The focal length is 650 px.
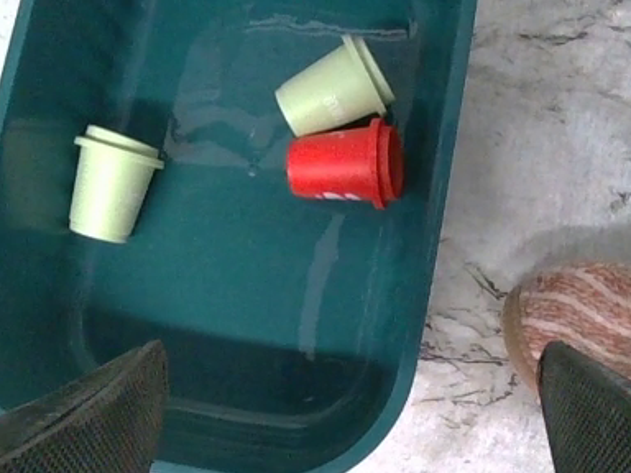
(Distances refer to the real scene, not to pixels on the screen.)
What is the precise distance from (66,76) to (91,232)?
63 millimetres

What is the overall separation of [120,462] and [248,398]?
156 mm

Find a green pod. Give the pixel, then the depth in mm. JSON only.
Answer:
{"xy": [115, 184], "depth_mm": 270}

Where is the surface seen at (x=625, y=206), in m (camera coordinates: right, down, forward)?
(0.135, -0.013, 0.273)

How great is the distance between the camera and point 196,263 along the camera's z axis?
0.944ft

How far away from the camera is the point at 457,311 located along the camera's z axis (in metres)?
0.274

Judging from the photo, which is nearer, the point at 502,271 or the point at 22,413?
the point at 22,413

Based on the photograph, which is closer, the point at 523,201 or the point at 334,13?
the point at 523,201

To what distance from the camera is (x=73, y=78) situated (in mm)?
277

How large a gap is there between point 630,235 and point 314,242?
0.449ft

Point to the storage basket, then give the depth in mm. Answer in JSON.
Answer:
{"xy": [444, 135], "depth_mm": 220}

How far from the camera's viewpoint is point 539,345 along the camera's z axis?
232mm

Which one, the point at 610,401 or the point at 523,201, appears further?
the point at 523,201

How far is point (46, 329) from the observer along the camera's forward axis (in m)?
0.273

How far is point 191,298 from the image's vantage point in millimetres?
285

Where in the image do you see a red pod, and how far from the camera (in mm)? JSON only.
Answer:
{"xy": [345, 163], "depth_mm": 260}

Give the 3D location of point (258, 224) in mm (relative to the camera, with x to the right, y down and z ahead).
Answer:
(-24, -5, 288)

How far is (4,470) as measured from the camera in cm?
8.2

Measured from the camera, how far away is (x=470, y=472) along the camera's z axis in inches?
10.24

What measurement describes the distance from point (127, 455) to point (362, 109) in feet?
0.595
